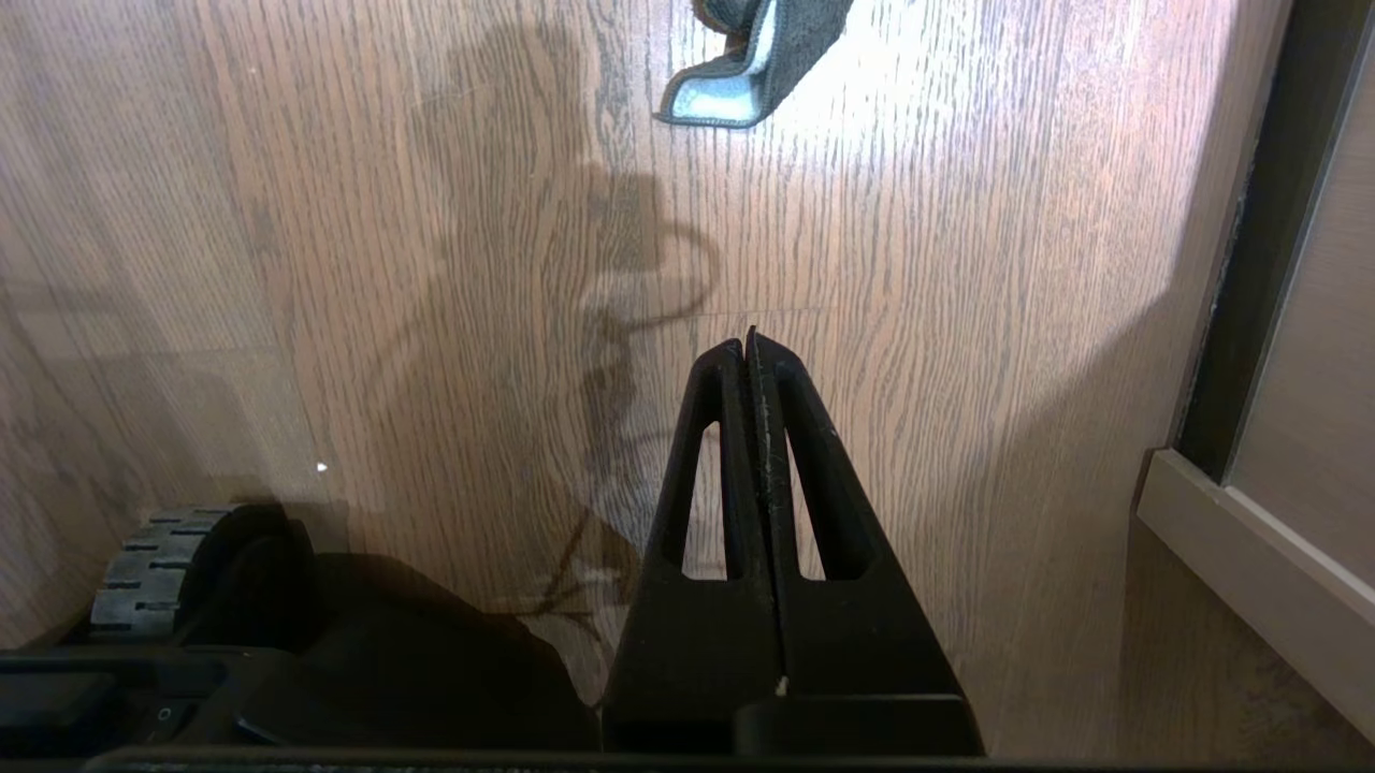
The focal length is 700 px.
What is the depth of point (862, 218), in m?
0.435
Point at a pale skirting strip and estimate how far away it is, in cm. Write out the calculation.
Location: (1247, 581)
Endpoints: (1243, 620), (1314, 546)
Size in the image = √((1314 − 1243)² + (620 − 546)²) = 103 px
Physical size ≈ 6.2 cm
Depth = focal length × physical size / size in the image = 700 × 6.2 / 103 = 42.1 cm
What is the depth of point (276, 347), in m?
0.466
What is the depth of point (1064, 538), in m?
0.528
